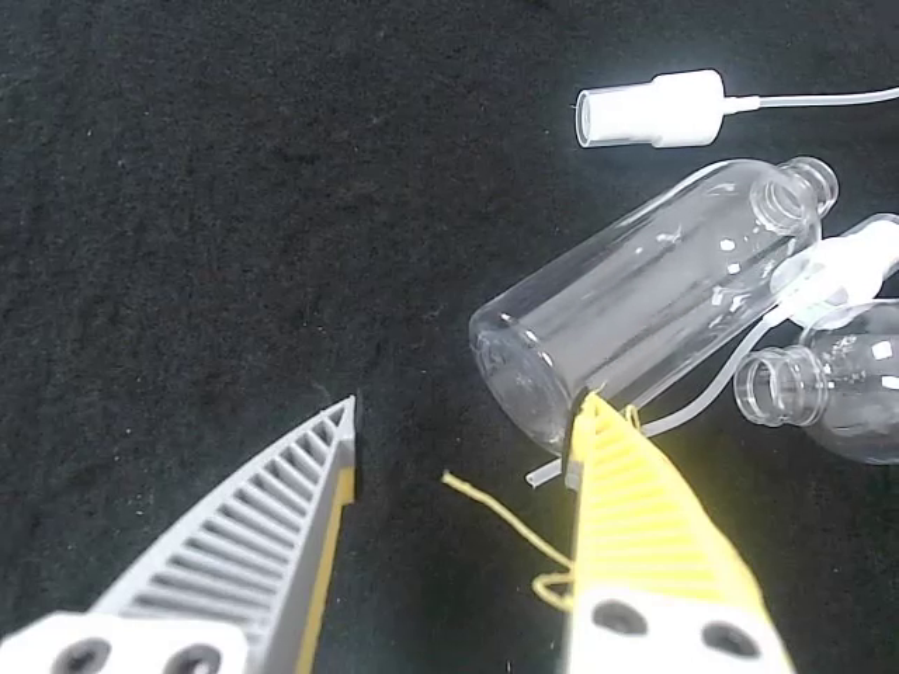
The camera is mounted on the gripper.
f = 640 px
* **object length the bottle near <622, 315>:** 113 millimeters
